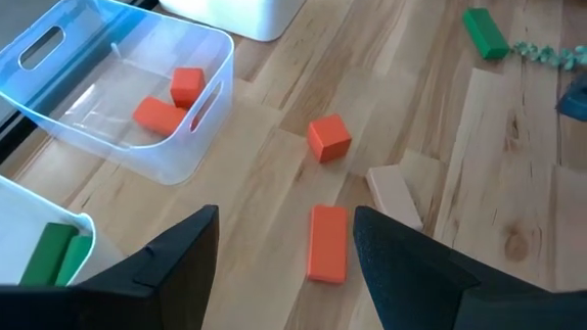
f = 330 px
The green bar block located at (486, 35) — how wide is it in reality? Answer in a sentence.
From the image, the width of the green bar block located at (486, 35) is estimated at 3.0 cm.
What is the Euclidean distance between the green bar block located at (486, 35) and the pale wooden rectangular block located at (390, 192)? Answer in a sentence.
Taking depth into account, the green bar block located at (486, 35) and the pale wooden rectangular block located at (390, 192) are 25.1 cm apart.
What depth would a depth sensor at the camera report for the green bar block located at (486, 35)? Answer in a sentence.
From the lens, the green bar block located at (486, 35) is about 38.5 cm away.
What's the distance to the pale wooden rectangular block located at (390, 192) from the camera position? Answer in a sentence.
The pale wooden rectangular block located at (390, 192) has a depth from the camera of 29.1 cm.
